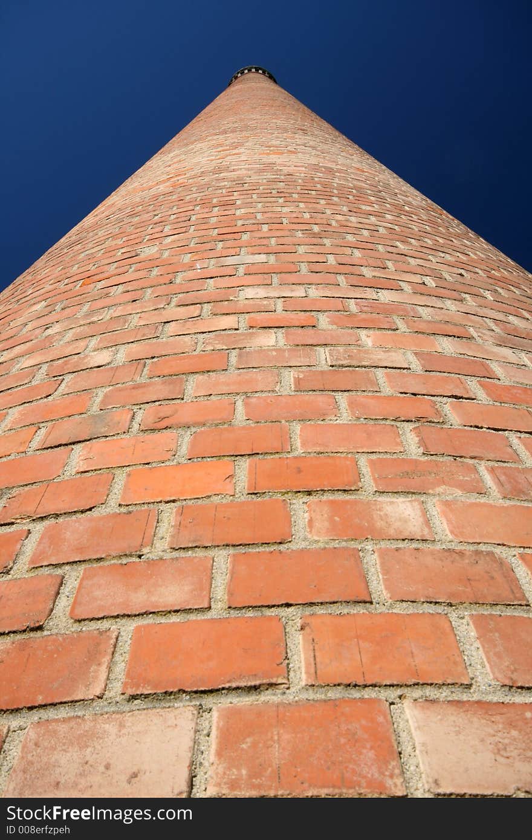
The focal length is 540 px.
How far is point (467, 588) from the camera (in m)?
0.78
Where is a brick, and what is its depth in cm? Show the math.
Pixel: (304, 749)
Opposite edges: (212, 751), (395, 749)
Apparent size = sqrt((395 - 212)**2 + (751 - 749)**2) = 183 px
Physical size ~ 21.3 cm
Distance from the camera = focal length * physical size / apparent size = 540 * 21.3 / 183 = 62.9 cm
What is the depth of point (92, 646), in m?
0.74
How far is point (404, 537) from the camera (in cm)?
84.4
